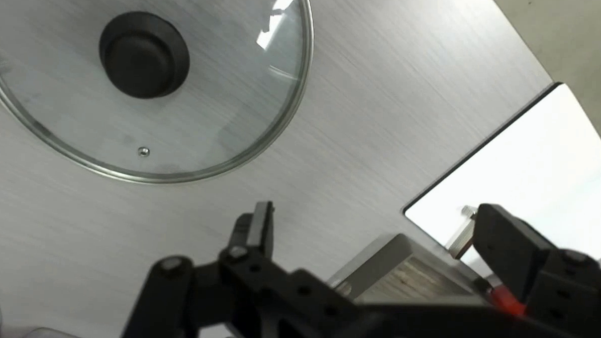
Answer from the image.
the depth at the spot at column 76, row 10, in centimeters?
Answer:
26.8 centimeters
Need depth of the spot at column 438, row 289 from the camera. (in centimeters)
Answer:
44.1 centimeters
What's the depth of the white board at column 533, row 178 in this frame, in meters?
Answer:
0.407 meters
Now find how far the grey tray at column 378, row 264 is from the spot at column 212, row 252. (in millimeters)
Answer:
190 millimeters
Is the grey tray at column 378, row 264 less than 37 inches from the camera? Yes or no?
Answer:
yes
